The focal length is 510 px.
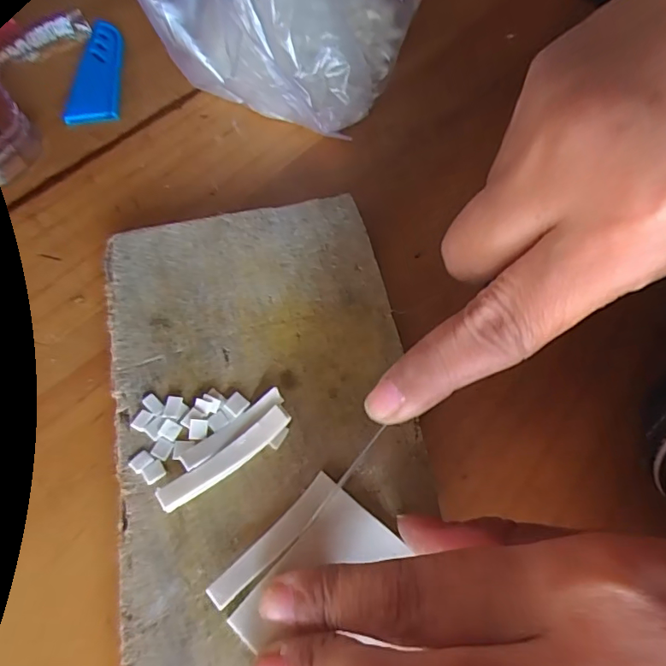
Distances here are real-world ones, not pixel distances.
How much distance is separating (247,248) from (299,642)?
0.458 feet

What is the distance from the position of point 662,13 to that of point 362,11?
20.3 cm

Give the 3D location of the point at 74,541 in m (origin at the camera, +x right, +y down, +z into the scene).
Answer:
(-0.084, 0.068, 0.165)

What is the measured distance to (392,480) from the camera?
16.6 cm

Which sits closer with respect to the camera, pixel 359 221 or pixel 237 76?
pixel 359 221

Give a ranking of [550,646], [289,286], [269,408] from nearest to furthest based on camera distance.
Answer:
1. [550,646]
2. [269,408]
3. [289,286]

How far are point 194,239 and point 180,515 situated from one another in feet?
0.355

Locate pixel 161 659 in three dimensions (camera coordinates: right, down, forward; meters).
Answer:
(-0.047, 0.088, 0.138)

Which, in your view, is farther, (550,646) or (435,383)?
(435,383)

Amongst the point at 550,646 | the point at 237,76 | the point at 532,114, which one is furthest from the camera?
the point at 237,76

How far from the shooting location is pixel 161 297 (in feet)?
0.639

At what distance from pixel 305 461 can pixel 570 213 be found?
0.106 metres

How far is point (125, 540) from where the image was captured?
6.02 inches

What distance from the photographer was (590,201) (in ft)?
0.366

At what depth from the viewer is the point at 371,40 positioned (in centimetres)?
27.8

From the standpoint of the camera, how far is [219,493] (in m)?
0.162

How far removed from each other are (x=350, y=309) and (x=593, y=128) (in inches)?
4.09

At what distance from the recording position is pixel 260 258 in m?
0.204

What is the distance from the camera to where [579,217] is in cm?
11.5

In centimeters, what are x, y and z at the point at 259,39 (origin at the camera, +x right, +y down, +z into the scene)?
(-3.2, -12.6, 22.0)

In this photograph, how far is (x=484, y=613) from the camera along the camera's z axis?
0.357 ft

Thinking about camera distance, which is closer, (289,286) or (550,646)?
(550,646)
